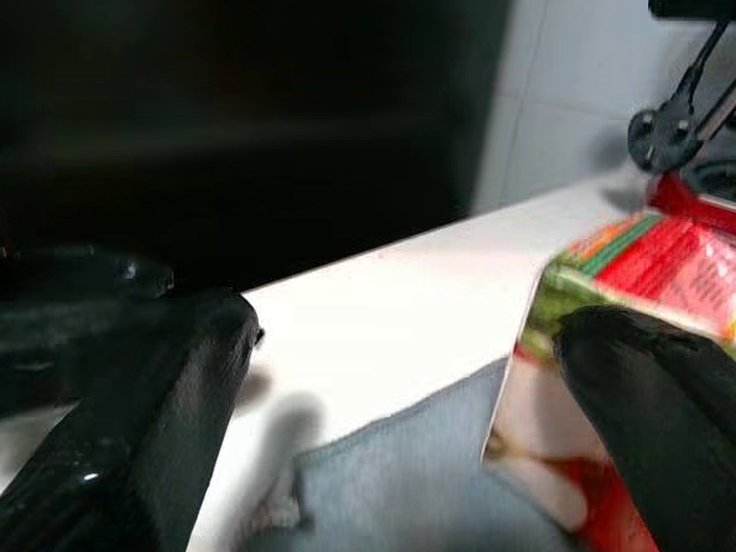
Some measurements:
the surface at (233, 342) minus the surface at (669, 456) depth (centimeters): 2.1
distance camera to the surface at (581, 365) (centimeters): 9.5
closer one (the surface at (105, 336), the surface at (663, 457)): surface at (663, 457)
